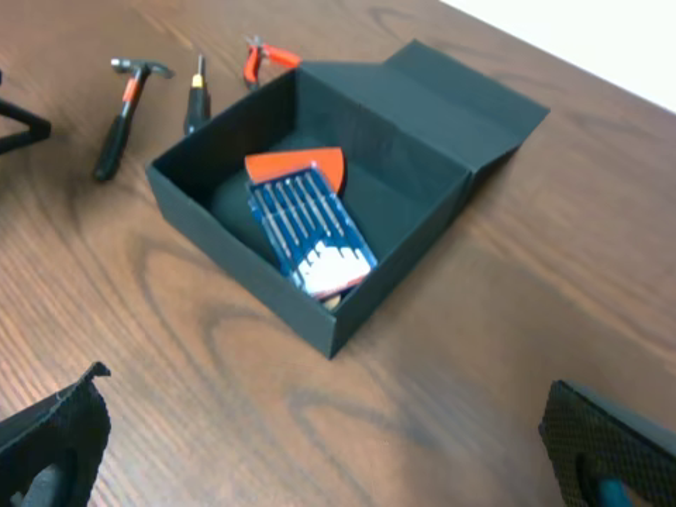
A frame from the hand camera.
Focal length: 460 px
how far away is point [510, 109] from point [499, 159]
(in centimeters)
9.8 cm.
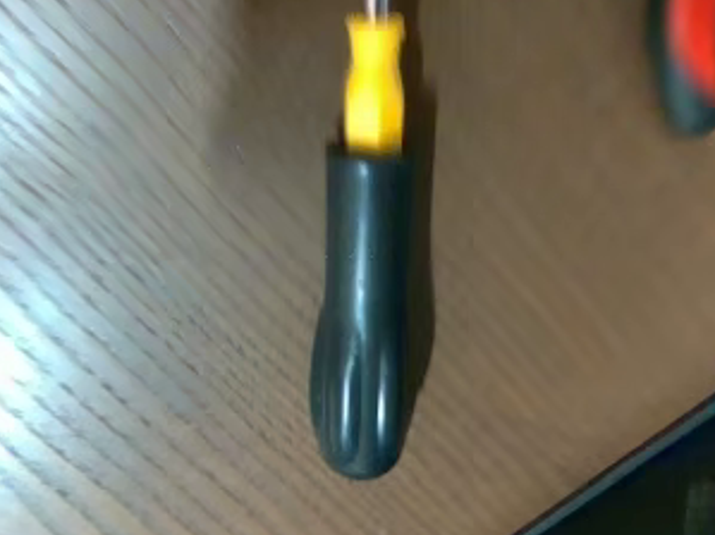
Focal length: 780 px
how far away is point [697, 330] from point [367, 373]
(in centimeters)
8.3 cm.
